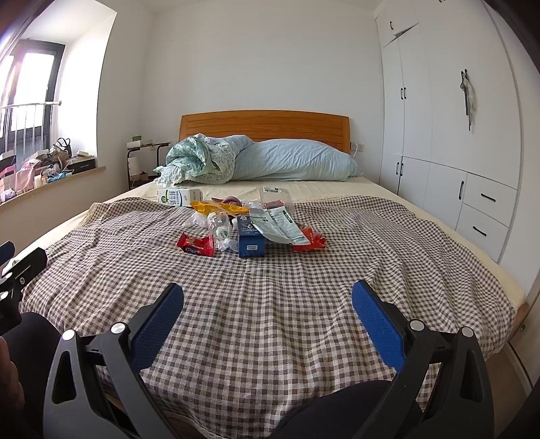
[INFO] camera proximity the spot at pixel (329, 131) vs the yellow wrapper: the yellow wrapper
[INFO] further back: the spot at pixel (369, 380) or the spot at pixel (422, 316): the spot at pixel (422, 316)
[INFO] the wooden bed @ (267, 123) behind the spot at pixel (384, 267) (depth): 1.443 m
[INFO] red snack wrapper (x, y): (196, 245)
